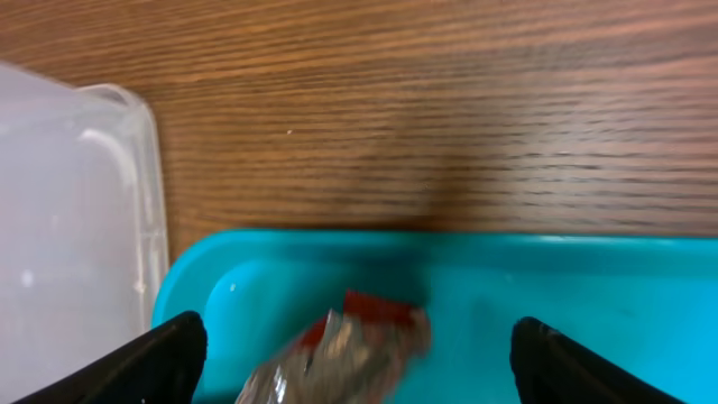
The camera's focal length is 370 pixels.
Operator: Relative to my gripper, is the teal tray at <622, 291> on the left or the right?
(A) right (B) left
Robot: (A) right
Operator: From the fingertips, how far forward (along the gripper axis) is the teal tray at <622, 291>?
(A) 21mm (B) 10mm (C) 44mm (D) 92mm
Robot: (A) 21mm
